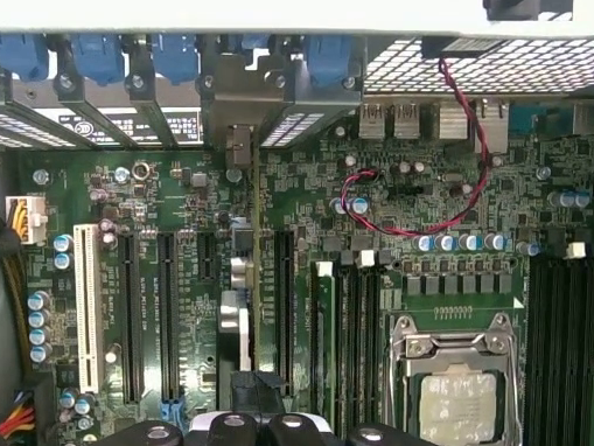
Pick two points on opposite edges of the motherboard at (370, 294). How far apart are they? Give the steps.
True size ~ 29.6 cm
Edge pixels: (28, 270), (568, 308)
Apparent size = sqrt((568 - 28)**2 + (308 - 270)**2) = 541 px
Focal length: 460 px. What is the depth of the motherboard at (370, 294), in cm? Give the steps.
Distance = focal length * true size / apparent size = 460 * 29.6 / 541 = 25.2 cm
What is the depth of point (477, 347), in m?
0.253
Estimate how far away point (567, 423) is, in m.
0.260
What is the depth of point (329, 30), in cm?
9.3
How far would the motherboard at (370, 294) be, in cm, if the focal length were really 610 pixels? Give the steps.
Distance = focal length * true size / apparent size = 610 * 29.6 / 541 = 33.4 cm
